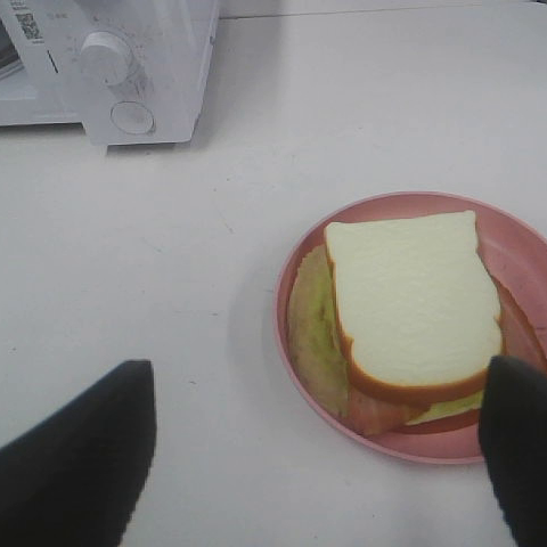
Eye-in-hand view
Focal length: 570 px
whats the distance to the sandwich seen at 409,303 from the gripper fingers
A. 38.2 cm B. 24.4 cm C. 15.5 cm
B
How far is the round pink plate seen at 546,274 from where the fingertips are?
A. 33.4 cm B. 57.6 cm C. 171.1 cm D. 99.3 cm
A
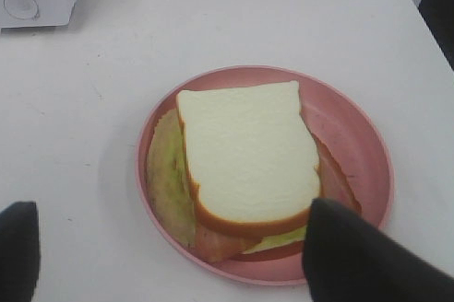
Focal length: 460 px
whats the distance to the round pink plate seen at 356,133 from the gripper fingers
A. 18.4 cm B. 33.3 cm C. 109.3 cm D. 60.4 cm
B
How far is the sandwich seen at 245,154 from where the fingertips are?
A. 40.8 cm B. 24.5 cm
B
